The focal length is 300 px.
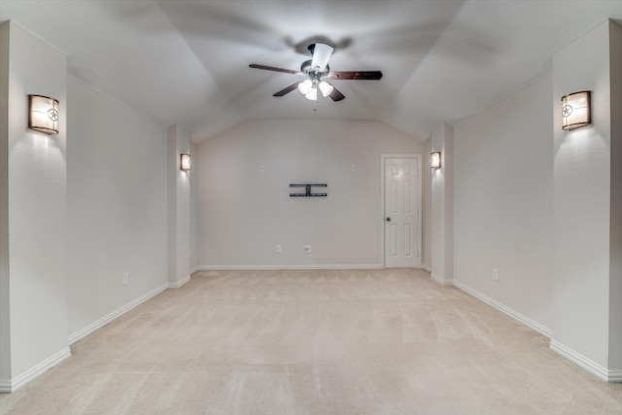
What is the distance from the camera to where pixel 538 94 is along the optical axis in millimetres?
2805

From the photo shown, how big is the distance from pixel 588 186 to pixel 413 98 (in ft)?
8.00

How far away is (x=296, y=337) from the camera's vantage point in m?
2.66

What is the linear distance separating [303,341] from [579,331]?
6.81 ft

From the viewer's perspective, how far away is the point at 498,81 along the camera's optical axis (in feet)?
9.89

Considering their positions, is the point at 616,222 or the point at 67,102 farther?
the point at 67,102

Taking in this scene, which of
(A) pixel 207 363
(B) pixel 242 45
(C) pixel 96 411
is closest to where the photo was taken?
(C) pixel 96 411

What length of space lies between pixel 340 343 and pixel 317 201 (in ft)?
10.5

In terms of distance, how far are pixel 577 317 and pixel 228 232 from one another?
4.78 meters

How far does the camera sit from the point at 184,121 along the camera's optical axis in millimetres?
4403

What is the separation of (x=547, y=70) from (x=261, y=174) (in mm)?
4180

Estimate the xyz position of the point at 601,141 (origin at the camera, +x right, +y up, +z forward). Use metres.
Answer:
(1.98, 0.45, 2.05)

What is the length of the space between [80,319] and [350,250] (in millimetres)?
3958

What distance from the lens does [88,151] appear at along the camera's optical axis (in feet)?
9.29

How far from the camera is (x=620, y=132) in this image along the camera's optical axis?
2008 millimetres

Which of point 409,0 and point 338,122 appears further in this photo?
point 338,122

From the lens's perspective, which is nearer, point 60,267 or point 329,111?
point 60,267

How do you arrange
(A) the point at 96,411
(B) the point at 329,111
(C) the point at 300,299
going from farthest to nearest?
(B) the point at 329,111
(C) the point at 300,299
(A) the point at 96,411

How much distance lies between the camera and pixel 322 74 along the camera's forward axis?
2.89 m

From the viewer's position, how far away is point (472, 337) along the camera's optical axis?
267 centimetres

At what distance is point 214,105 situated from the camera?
430 centimetres

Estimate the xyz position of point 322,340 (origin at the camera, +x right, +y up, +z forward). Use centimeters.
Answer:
(10, -116, 260)

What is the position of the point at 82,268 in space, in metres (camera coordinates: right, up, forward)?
(-2.08, -0.55, 2.74)
